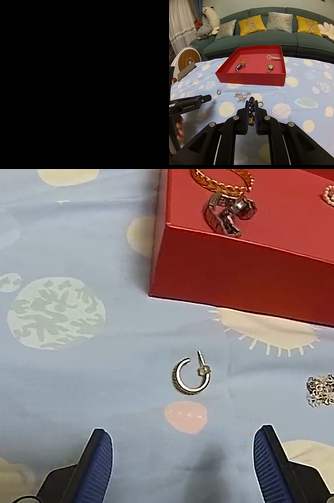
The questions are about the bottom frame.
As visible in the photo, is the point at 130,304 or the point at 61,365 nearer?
the point at 61,365

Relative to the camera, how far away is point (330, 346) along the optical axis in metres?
0.201

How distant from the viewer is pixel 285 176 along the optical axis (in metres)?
0.333

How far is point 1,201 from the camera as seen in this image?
0.735 ft

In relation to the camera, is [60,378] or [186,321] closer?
[60,378]

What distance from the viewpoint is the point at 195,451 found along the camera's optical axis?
149mm

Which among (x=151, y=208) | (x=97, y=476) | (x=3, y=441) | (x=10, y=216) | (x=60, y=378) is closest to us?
(x=97, y=476)

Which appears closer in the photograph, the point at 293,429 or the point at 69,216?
the point at 293,429

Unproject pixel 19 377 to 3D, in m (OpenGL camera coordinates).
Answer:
(-0.068, -0.019, -0.154)

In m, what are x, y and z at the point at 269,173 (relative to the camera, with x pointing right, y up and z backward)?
(0.103, 0.168, -0.328)

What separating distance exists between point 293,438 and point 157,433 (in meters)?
0.066

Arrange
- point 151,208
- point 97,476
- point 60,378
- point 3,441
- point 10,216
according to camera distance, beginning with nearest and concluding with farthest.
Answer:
point 97,476 → point 3,441 → point 60,378 → point 10,216 → point 151,208

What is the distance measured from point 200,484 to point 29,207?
0.674 feet

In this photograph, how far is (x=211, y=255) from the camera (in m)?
0.169

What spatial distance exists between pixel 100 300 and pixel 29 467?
9.5 cm

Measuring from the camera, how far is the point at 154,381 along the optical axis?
0.545ft

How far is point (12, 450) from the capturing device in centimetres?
13.3

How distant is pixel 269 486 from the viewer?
99 millimetres

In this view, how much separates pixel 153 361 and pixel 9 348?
7.1cm

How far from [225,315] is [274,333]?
3.0 cm

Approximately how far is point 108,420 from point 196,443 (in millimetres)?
40

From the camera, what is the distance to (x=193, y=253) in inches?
6.62

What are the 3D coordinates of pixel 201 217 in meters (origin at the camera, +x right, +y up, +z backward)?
(0.025, 0.088, -0.252)
